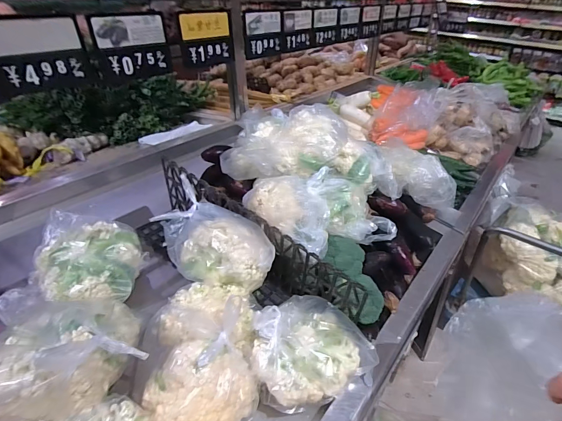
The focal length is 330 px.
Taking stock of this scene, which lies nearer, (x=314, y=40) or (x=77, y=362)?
(x=77, y=362)

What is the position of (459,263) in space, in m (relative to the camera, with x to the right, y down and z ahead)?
(0.929, 0.274, 1.613)

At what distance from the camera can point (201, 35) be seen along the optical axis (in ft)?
3.748

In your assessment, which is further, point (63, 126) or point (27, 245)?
point (63, 126)

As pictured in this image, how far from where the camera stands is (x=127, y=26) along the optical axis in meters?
0.978

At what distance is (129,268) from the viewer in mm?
730

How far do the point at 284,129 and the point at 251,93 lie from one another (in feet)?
2.924

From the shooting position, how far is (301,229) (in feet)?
2.310

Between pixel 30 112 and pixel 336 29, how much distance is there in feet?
4.391

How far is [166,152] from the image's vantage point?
1.188 m

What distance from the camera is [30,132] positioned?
1.387 metres

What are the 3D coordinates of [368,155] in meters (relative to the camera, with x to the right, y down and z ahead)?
(0.233, -0.144, 0.859)

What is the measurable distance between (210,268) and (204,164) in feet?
1.873

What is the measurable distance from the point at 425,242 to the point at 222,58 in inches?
37.07

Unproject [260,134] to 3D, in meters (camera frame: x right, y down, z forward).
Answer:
(-0.045, -0.192, 0.870)

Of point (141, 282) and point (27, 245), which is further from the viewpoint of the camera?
point (27, 245)

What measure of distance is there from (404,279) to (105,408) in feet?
2.225

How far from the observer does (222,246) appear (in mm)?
675

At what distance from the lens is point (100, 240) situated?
0.763 metres

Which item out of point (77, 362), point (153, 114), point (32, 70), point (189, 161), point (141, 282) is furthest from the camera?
point (153, 114)

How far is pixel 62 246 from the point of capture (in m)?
0.740

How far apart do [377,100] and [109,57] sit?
3.543 feet

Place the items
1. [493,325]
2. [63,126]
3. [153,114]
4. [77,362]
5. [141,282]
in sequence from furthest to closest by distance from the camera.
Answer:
[153,114] > [63,126] > [141,282] > [77,362] > [493,325]
